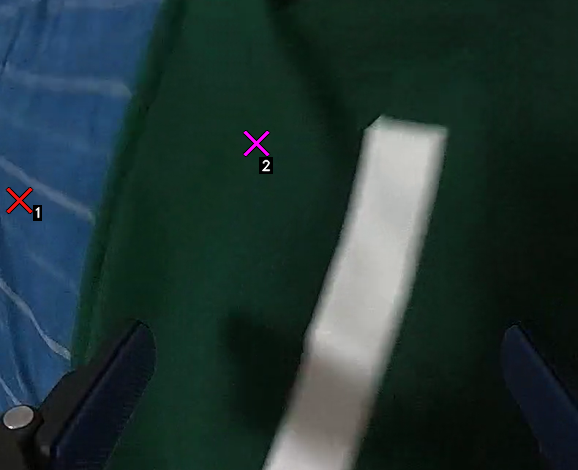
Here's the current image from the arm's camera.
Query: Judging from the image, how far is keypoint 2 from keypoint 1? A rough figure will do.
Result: 18 cm
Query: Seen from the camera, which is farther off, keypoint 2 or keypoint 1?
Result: Keypoint 1
